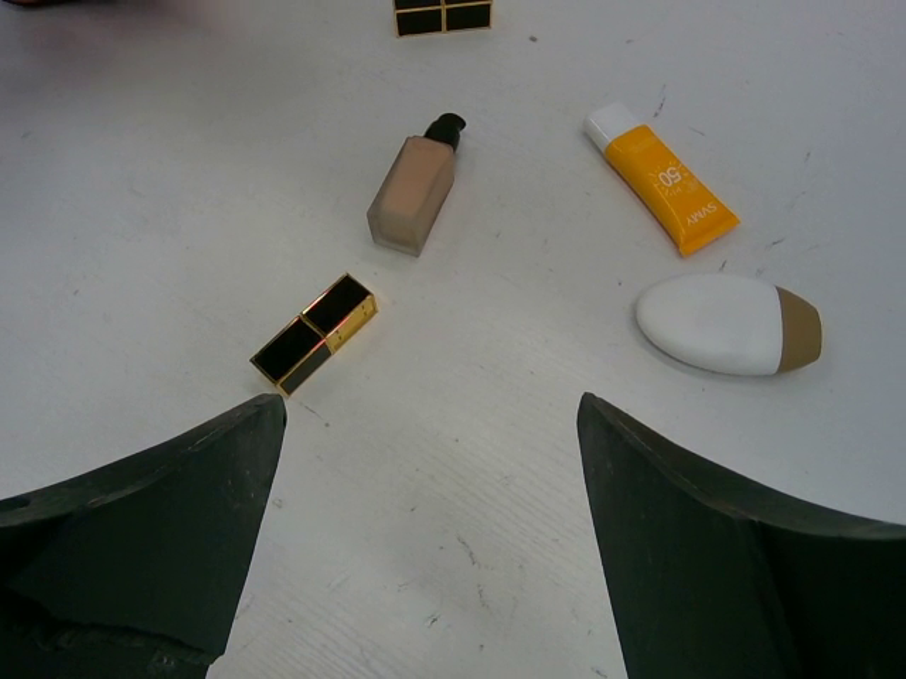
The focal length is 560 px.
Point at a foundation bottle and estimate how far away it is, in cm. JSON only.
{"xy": [414, 191], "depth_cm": 33.3}
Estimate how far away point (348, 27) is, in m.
0.429
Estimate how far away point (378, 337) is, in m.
0.329
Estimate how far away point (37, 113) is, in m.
0.398
